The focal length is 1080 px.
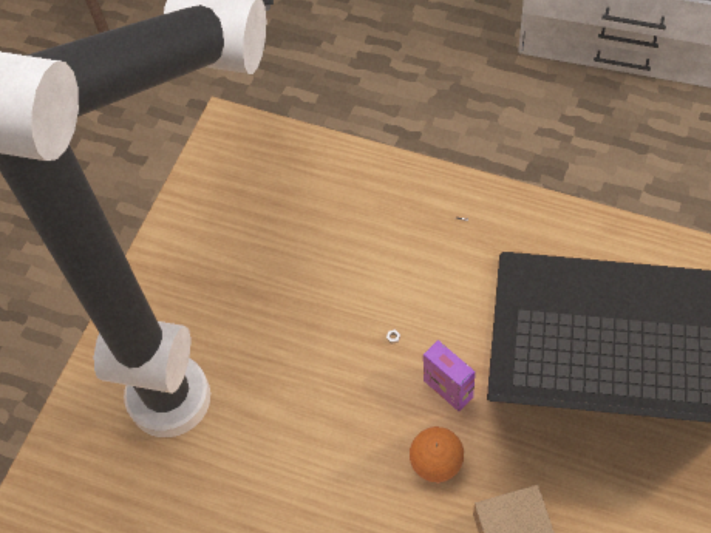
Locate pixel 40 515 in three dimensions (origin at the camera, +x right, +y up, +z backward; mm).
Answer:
(-392, -311, -1389)

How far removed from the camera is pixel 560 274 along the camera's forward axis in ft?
4.883

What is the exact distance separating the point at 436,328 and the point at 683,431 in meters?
0.355

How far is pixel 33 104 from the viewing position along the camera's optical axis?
85.2 cm

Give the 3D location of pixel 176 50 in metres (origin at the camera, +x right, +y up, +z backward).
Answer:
(-0.171, 0.208, -1.054)

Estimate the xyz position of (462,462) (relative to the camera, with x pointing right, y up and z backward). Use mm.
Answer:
(135, -247, -1353)

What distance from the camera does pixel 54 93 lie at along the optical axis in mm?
883

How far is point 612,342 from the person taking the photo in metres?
1.434

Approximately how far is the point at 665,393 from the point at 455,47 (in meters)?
1.690

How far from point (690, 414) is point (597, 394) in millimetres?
222

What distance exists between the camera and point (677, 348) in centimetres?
142.3

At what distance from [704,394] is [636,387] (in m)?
0.089

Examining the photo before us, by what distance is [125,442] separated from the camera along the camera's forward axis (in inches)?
56.20

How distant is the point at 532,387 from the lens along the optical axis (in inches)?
55.56

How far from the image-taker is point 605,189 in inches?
104.44

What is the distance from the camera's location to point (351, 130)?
278.6 centimetres

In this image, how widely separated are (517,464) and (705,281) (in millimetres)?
374
